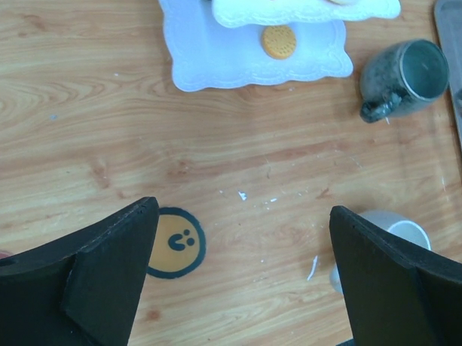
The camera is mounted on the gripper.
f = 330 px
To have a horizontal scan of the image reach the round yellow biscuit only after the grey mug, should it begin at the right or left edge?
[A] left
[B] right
[B] right
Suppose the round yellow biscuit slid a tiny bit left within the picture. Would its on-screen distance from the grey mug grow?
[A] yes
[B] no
[A] yes
